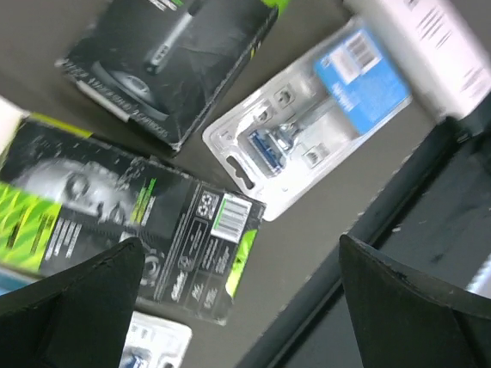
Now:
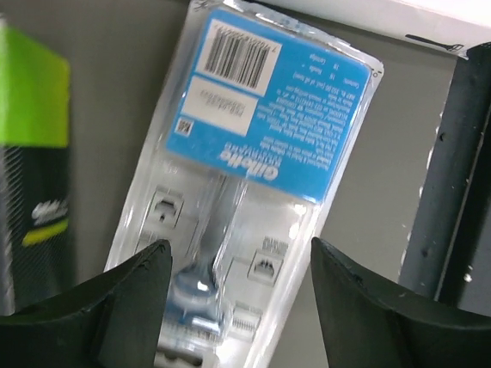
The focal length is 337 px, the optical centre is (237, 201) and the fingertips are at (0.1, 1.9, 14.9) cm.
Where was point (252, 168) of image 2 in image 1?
[341, 100]
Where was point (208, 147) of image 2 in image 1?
[330, 78]
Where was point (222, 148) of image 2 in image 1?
[335, 82]
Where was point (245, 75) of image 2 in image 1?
[361, 60]
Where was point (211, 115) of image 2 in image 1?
[339, 67]
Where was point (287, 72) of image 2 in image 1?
[377, 72]
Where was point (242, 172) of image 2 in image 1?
[337, 99]
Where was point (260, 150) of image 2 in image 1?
[349, 95]
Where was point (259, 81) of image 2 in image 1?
[365, 67]
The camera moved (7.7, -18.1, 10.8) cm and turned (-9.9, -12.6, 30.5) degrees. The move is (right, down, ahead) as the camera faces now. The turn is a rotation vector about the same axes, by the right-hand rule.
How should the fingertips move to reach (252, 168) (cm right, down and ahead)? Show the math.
Same point in image 1: (341, 100)
Lens distortion: small
With the camera's turn undone = (341, 100) rotated by (9.9, 12.6, -30.5) degrees = (342, -45)
Shift in y = -45 - 168 = -213 px
Pixels from centre = -45 - 201 = -246 px
Depth = (focal length * move down - pixels from centre * move ahead) / shift = (337 * (-18.1) - (-246) * 10.8) / (-213) = (-6099.7 - (-2656.8)) / (-213) = -3442.9 / (-213) = 16.2 cm
Right of the camera = (x - centre x) * depth / focal length = (252 - 237) * 16.2 / 337 = 0.7 cm
Down from the camera = (y - centre y) * depth / focal length = (168 - 201) * 16.2 / 337 = -1.6 cm
Offset = (right, down, depth) - fingertips = (0.7, -1.6, 16.2) - (0.1, 1.9, 14.9) = (0.6, -3.5, 1.3) cm
Would closing now pinch that exact spot? no
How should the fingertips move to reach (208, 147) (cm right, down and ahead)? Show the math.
Same point in image 1: (330, 78)
Lens distortion: small
With the camera's turn undone = (330, 78) rotated by (9.9, 12.6, -30.5) degrees = (318, -60)
Shift in y = -60 - 147 = -207 px
Pixels from centre = -60 - 201 = -261 px
Depth = (focal length * move down - pixels from centre * move ahead) / shift = (337 * (-18.1) - (-261) * 10.8) / (-207) = (-6099.7 - (-2818.8)) / (-207) = -3280.9 / (-207) = 15.8 cm
Right of the camera = (x - centre x) * depth / focal length = (208 - 237) * 15.8 / 337 = -1.4 cm
Down from the camera = (y - centre y) * depth / focal length = (147 - 201) * 15.8 / 337 = -2.5 cm
Offset = (right, down, depth) - fingertips = (-1.4, -2.5, 15.8) - (0.1, 1.9, 14.9) = (-1.5, -4.4, 0.9) cm
Would closing now pinch that exact spot? no
